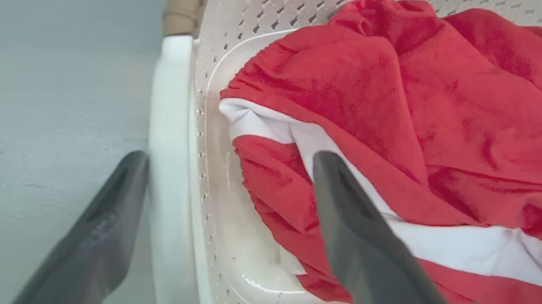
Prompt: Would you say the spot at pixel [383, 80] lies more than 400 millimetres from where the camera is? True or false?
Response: false

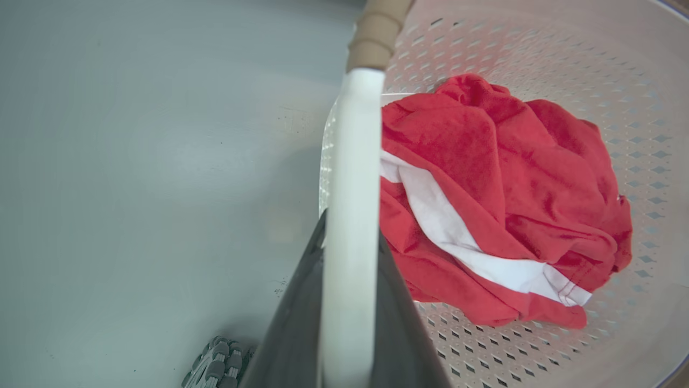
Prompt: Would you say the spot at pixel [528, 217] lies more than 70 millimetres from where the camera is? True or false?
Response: true

